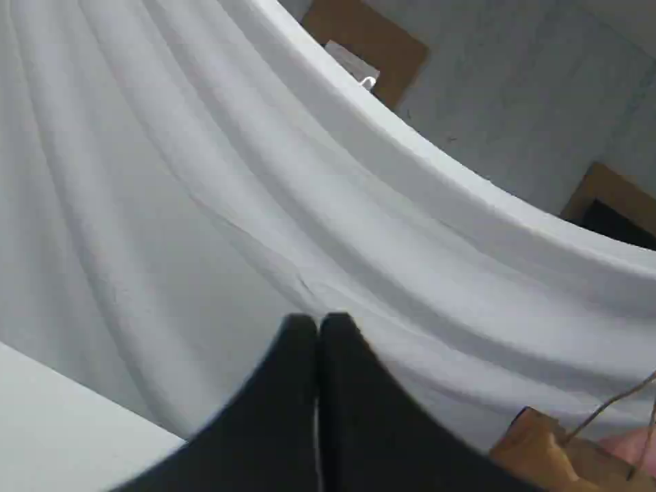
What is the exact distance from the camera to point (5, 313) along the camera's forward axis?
1.10m

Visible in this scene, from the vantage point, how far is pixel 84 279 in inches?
44.48

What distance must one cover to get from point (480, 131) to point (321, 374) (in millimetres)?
4085

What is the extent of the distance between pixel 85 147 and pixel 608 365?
103.3 cm

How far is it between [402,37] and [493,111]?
0.76 meters

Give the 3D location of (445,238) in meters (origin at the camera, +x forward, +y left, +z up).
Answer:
(1.148, -0.217, 0.014)

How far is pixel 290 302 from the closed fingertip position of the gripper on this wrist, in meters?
1.02

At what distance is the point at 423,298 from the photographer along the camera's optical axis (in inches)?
44.51

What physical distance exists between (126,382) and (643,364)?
0.95 metres

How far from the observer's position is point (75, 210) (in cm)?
110.3

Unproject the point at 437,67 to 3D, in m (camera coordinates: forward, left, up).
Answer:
(3.920, -0.704, 1.147)

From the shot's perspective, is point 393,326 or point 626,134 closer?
point 393,326

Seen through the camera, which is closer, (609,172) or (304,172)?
(304,172)

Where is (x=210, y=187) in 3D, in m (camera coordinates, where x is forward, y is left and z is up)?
(1.115, 0.214, 0.107)

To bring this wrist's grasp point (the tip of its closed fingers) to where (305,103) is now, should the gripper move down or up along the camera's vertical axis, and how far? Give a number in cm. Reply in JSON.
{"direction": "up", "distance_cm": 28.0}

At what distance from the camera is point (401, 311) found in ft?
3.76

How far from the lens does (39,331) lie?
1117mm

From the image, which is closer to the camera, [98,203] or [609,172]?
[98,203]

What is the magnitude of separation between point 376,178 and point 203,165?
0.32 metres

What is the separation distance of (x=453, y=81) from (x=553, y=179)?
922 mm

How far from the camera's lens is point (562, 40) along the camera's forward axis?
397.8 centimetres

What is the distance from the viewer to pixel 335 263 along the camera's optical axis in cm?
113.8

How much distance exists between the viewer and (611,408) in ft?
3.90

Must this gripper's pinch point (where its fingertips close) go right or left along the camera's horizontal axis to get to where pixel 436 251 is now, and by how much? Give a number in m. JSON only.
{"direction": "right", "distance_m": 0.201}

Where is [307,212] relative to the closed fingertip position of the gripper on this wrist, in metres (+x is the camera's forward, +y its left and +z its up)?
(0.988, 0.036, 0.082)
